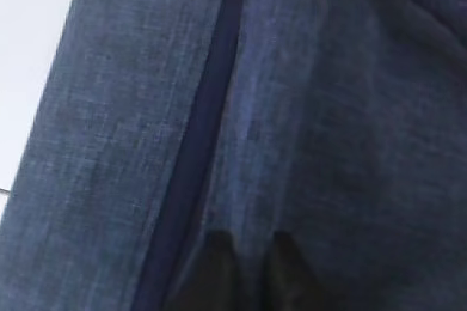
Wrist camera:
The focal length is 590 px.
<question>How should I move — left/right, up/down — so the gripper aims at the zipper at [203, 115]? In centimetres, please. Round it.</question>
<answer>left: 1, then up: 4</answer>
<question>Vertically, in the tool's frame, how far is it from the tool tip's line to the lunch bag at [393, 115]? In centimetres, please. Round it.</question>
<answer>up: 3</answer>
<question>Is the lunch bag at [393, 115] rightward of where the gripper currently is? Yes or no?</question>
<answer>yes</answer>
<question>Tool tip moves 3.9 cm along its heading. Still short of the lunch bag at [393, 115] afterwards? Yes or no?</question>
<answer>no</answer>
